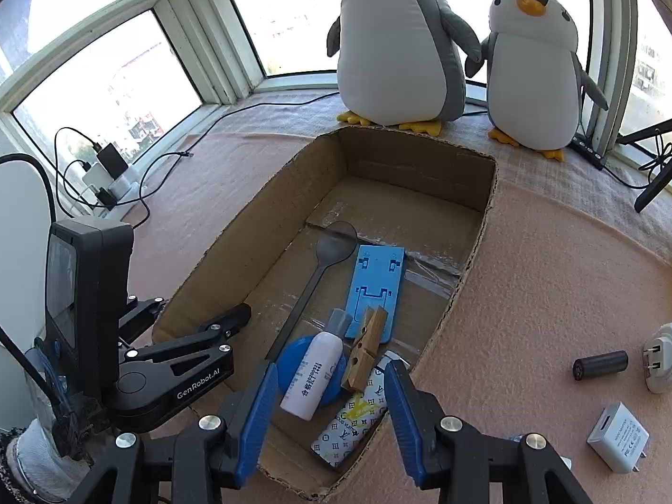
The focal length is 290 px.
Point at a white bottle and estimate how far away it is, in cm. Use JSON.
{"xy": [313, 374], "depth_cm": 16.8}
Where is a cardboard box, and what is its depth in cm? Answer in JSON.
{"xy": [419, 194], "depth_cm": 26.4}
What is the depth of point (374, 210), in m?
0.264
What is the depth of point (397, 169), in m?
0.262
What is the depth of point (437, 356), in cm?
19.5
